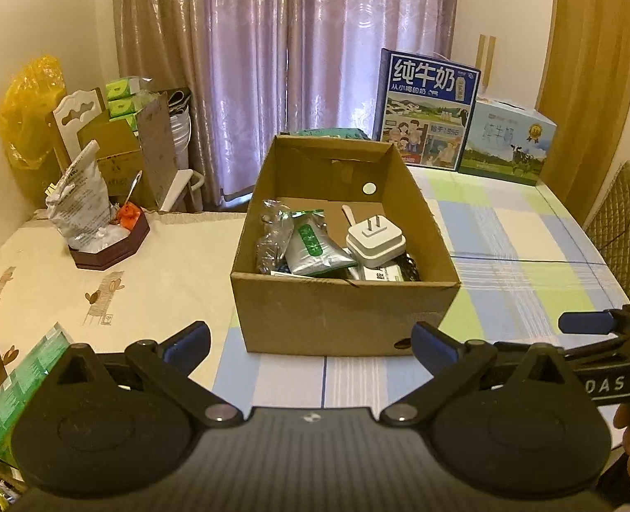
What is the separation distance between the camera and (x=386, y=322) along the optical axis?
11.69 inches

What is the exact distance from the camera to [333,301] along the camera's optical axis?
0.275 metres

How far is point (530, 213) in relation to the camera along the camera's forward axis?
614 millimetres

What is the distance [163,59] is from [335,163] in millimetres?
1508

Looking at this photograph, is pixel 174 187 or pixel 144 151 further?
pixel 174 187

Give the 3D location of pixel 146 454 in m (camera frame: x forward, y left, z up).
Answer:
(0.043, 0.032, -0.038)

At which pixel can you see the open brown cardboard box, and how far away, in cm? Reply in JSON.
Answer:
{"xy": [343, 315], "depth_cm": 28.8}

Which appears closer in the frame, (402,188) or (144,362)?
(144,362)

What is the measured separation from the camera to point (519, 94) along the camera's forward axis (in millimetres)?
761

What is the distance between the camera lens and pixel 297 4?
1.120 meters

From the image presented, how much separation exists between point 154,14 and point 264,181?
1.598 metres

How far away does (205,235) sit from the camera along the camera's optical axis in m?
0.925

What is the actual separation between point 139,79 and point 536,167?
5.043ft

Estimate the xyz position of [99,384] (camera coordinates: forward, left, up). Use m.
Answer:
(0.059, 0.054, -0.033)

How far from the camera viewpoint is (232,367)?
0.326m

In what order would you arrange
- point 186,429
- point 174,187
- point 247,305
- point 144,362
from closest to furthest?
point 186,429 < point 144,362 < point 247,305 < point 174,187

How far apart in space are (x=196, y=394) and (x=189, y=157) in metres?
1.830

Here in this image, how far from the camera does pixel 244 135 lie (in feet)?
5.408
